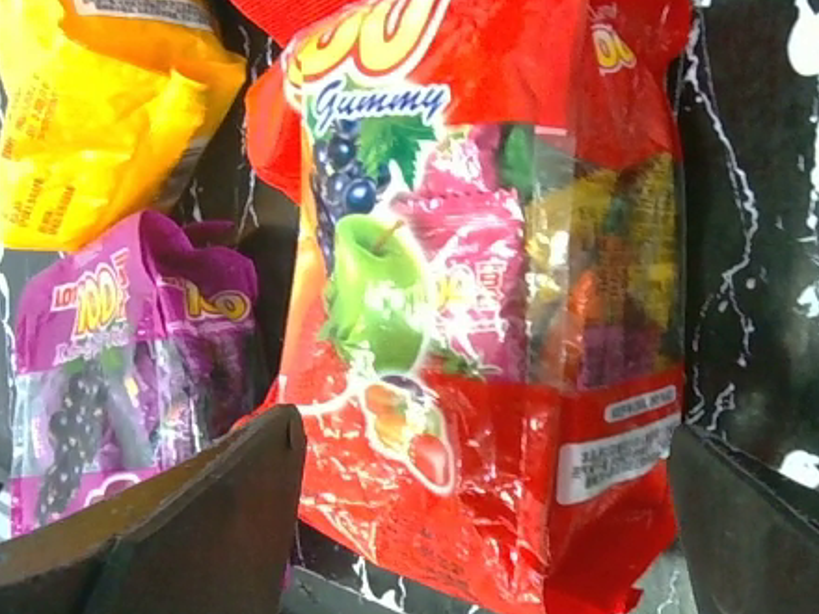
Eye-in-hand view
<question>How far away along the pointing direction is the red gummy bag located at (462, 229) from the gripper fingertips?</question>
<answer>~2.7 centimetres</answer>
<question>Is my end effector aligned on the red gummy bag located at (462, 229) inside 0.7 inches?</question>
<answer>no</answer>
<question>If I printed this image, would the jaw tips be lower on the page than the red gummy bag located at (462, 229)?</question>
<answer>yes</answer>
